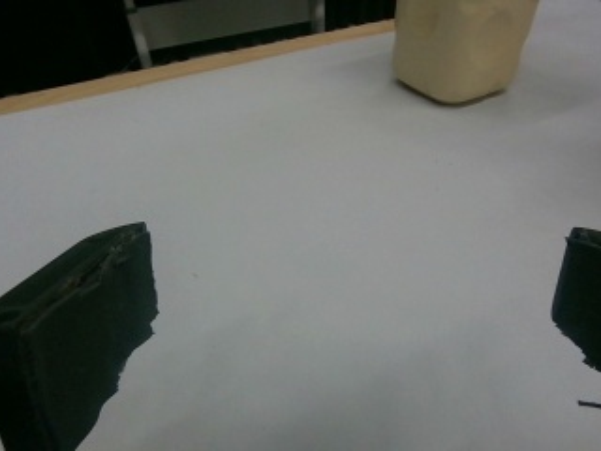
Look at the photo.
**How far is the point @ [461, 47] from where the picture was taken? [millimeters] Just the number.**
283

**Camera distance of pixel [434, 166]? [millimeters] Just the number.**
257

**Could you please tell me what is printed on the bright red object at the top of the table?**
The object at the top of the table is actually cream or beige rather than red, and no print is visible on it.

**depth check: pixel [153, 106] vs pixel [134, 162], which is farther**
pixel [153, 106]

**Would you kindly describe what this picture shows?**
Two dark, rough-edged gripper fingers reach in from the sides over a white surface with a wood-coloured edge, and a cream-coloured object is partly visible at the upper right.

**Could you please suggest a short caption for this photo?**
Gripper above a white tabletop

